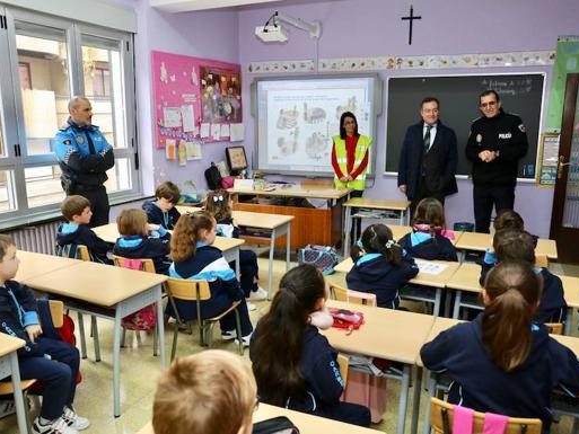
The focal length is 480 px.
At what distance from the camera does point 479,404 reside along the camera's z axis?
1613 millimetres

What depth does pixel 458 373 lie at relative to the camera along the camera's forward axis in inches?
63.9

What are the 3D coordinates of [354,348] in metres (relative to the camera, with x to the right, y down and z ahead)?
(0.26, 0.53, 1.95)

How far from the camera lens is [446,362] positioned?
5.47ft

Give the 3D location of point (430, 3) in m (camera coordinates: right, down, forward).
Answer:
(1.62, -2.45, 5.53)

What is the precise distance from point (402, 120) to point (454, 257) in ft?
9.82

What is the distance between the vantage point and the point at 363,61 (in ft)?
19.6

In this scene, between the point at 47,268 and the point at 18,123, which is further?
the point at 18,123

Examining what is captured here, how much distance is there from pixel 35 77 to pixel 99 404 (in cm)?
313

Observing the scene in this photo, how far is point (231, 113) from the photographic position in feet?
21.7

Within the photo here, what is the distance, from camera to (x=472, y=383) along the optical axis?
159cm

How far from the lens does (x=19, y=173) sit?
4.22m

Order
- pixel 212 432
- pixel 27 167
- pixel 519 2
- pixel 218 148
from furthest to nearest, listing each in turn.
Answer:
pixel 218 148 > pixel 519 2 > pixel 27 167 > pixel 212 432

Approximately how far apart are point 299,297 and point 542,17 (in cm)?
494

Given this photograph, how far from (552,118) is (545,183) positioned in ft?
2.32

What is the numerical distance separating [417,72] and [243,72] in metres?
2.41

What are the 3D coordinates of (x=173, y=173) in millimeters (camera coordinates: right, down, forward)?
(-1376, -522, 5741)

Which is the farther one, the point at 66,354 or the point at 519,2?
the point at 519,2

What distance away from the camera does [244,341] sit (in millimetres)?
3272

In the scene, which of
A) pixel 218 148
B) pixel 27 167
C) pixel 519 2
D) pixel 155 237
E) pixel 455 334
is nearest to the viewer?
pixel 455 334

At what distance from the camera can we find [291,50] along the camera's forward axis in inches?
251

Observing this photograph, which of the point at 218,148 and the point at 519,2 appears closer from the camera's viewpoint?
the point at 519,2

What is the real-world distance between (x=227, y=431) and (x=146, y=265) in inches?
95.8
